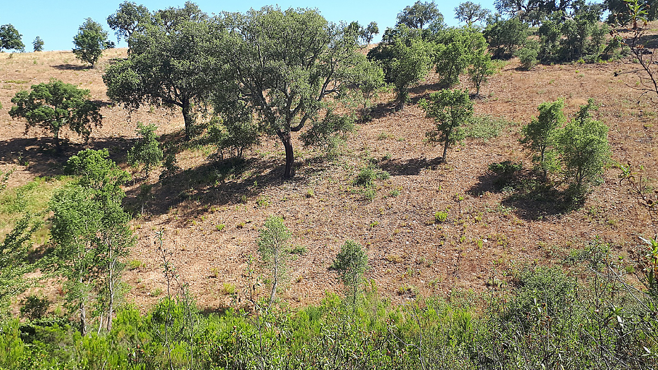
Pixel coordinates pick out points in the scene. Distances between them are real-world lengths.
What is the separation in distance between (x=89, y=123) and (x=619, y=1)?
83609 millimetres

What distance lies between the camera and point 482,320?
11034mm

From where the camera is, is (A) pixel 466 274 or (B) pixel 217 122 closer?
(A) pixel 466 274

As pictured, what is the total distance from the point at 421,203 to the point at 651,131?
18.2m

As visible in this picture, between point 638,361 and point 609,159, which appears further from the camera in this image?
point 609,159

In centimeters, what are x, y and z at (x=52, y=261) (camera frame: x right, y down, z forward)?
(-855, 237, 1079)

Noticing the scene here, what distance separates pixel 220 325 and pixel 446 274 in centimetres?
1046

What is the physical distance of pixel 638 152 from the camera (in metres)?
23.0

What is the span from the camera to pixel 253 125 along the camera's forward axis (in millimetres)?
27737

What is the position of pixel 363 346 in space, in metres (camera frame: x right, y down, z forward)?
(0.77, 3.54, 7.73)

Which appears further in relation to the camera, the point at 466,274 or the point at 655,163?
the point at 655,163

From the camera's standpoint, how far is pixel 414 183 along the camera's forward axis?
78.4ft

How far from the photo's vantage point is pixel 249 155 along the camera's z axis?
1219 inches

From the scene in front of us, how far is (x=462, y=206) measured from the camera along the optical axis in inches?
830

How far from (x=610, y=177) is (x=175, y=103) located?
3513cm

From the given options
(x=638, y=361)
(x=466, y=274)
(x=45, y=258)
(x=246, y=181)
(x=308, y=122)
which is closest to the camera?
(x=638, y=361)

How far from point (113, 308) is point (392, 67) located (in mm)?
33085

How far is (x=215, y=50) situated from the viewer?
933 inches

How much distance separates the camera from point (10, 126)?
33.8 metres

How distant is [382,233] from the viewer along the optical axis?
1988cm

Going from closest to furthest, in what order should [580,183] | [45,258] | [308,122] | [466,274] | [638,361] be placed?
[638,361], [45,258], [466,274], [580,183], [308,122]

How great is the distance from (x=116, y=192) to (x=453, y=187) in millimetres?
19051

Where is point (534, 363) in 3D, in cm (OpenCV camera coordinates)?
(385, 333, 659)
